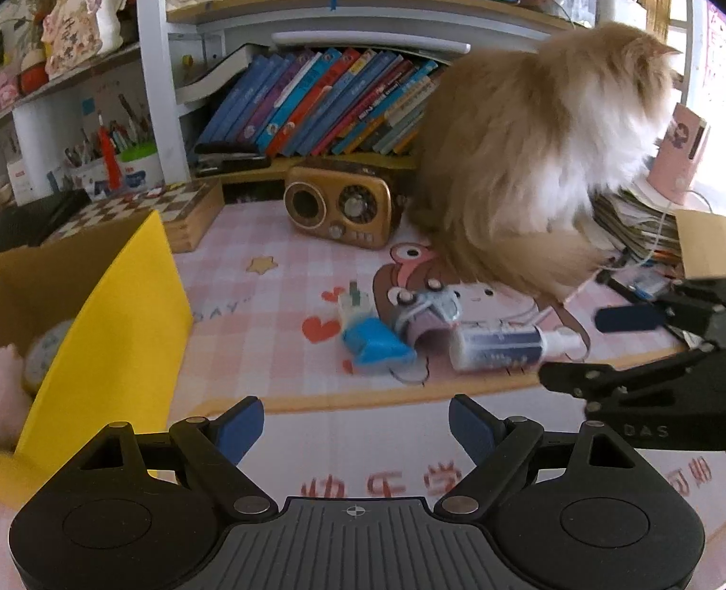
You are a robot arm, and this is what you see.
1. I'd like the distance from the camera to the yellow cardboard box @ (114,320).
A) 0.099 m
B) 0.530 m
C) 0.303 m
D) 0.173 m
D)
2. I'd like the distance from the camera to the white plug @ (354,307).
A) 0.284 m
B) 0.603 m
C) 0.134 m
A)
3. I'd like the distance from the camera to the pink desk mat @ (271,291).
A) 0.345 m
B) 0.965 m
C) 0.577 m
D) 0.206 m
A)
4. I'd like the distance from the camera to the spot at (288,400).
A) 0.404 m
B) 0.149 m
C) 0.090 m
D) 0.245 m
D)
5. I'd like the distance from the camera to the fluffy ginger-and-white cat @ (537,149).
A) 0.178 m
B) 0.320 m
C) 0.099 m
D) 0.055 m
B)
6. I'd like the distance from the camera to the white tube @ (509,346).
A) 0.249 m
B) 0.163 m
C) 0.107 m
A)
